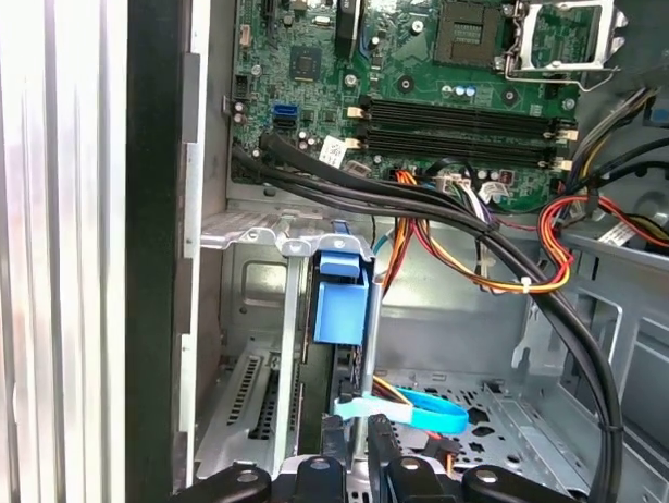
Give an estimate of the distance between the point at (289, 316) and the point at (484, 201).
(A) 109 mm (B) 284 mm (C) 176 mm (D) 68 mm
C
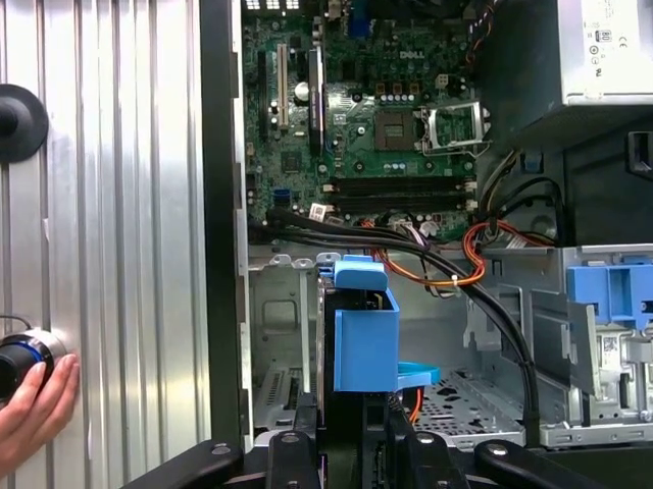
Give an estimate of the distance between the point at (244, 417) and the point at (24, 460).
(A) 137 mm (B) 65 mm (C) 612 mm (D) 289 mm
D
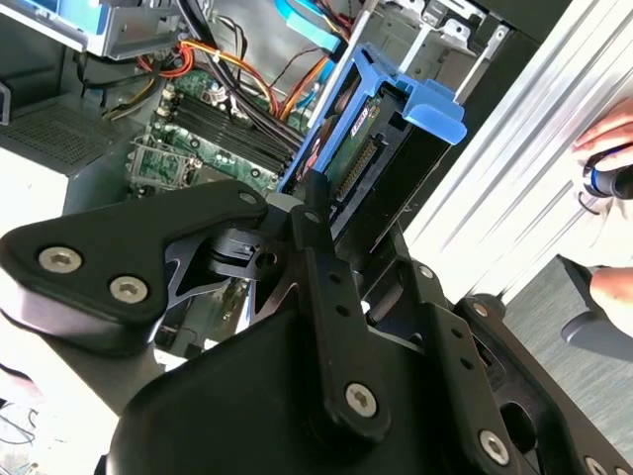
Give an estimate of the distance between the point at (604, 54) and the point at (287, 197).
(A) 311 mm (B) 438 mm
B
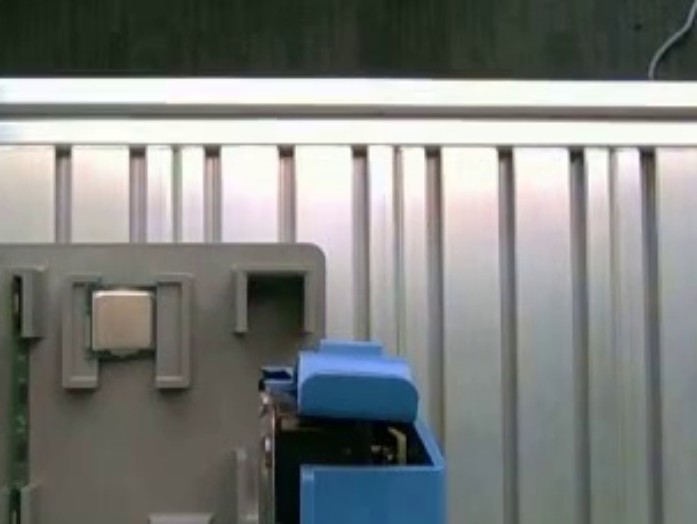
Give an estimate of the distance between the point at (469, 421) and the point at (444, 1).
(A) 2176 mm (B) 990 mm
B
